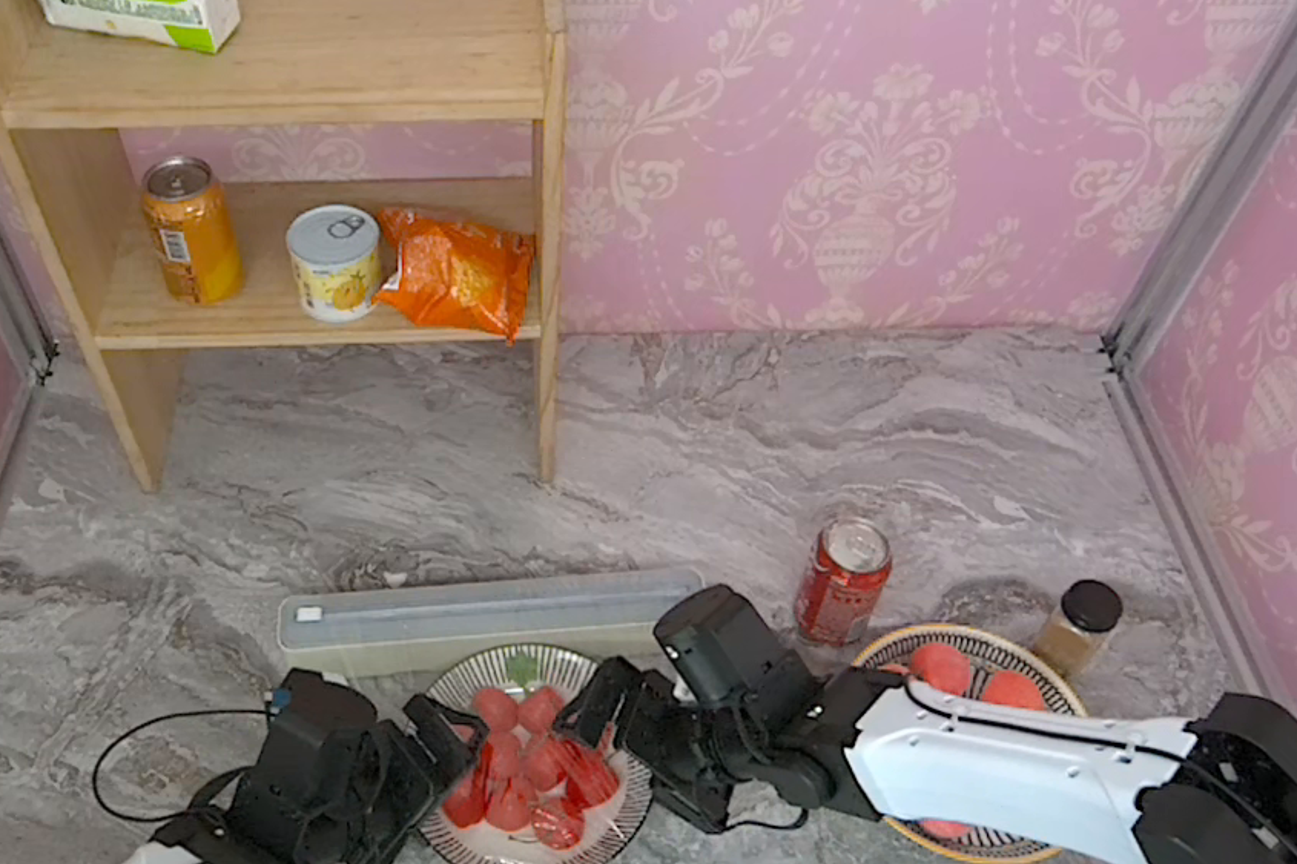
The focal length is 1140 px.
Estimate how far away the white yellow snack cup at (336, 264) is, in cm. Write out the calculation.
Opposite edges: (336, 201), (336, 326)
Real span ≈ 10.3 cm
Span in the image = 326 - 201 = 125 px
Depth = focal length * real span / span in the image = 1140 * 10.3 / 125 = 93.9 cm
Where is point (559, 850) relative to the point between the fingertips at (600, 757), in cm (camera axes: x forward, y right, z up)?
-3.8, -3.4, -6.0
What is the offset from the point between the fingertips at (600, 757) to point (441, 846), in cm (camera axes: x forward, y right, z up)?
-3.4, -12.2, -5.8
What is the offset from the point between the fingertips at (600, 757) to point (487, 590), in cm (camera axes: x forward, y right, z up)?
15.1, -9.3, 11.2
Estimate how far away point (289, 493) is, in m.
1.109
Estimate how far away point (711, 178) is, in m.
1.097
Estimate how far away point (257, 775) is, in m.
0.691
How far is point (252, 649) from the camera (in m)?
0.999
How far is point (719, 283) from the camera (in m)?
1.207
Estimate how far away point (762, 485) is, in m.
1.114
